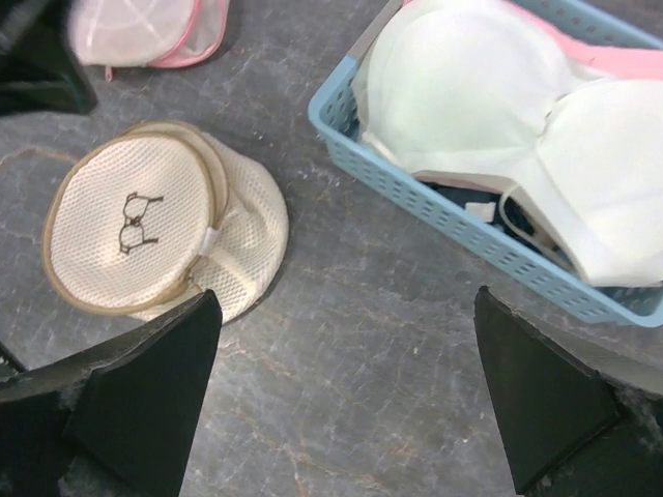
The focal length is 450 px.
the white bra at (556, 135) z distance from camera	12.7 in.
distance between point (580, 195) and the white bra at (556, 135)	2.1 in.
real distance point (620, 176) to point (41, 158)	19.9 in.
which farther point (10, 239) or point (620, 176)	Point (10, 239).
